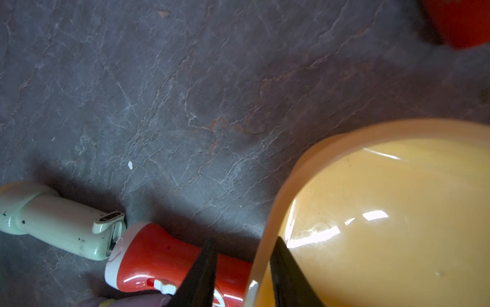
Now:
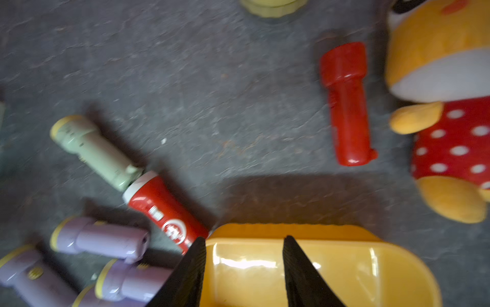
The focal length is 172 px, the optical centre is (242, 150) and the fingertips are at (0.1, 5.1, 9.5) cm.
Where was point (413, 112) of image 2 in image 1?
out of view
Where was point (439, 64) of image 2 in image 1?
out of view
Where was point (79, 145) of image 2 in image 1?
[22, 224]
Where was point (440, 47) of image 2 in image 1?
out of view
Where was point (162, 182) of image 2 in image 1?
[156, 225]
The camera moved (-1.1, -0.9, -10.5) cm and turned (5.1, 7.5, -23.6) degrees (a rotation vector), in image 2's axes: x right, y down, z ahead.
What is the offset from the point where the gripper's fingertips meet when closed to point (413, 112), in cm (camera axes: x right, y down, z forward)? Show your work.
Same point in image 1: out of view, so can't triangulate
Depth ~ 16.7 cm
Right of the camera ~ 16.7 cm
Down from the camera ~ -3.4 cm
Offset = (right, down, depth) - fingertips = (16.7, -3.4, 16.7) - (0.1, 5.1, 9.5) = (16.6, -8.5, 7.2) cm
Between the fingers? no
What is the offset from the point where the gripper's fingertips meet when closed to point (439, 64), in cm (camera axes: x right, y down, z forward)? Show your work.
Same point in image 1: out of view, so can't triangulate
Depth ~ 14.5 cm
Right of the camera ~ 16.7 cm
Down from the camera ~ -6.7 cm
Offset = (right, down, depth) - fingertips = (16.7, -6.7, 14.5) - (0.1, 5.1, 9.5) = (16.6, -11.8, 5.0) cm
Between the fingers? no
